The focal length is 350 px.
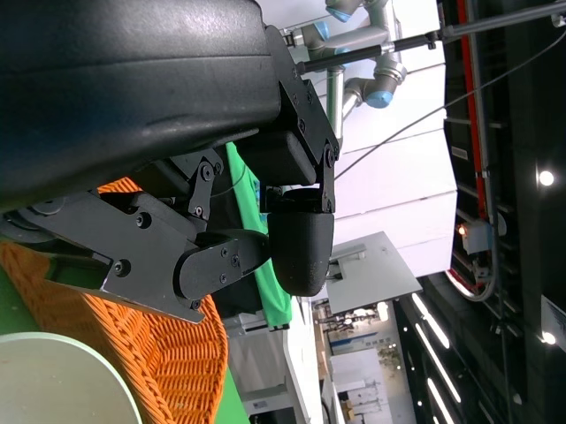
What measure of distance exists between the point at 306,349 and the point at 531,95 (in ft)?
8.800

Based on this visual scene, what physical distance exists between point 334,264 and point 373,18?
1.093m

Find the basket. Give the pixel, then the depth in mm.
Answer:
(116, 352), 243 mm

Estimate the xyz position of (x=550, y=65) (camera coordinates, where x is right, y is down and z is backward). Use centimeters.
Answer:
(199.2, -112.1, -260.4)

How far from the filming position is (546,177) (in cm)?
287.1

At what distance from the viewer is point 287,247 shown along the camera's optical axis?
5.61 inches

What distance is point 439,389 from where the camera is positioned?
472.3cm

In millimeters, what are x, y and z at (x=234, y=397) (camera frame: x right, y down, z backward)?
(-100, 341, -636)

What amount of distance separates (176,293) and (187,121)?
0.052 metres

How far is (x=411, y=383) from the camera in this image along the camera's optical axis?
4.552m

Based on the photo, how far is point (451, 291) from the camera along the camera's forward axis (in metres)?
4.866

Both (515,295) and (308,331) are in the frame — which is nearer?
(308,331)

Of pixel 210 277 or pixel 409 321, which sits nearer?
pixel 210 277

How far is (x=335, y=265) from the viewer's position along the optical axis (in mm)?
1559

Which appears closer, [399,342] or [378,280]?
[378,280]

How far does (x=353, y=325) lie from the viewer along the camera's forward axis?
433.5 centimetres

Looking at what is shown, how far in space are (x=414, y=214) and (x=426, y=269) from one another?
1.465 feet

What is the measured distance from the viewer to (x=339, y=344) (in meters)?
4.408
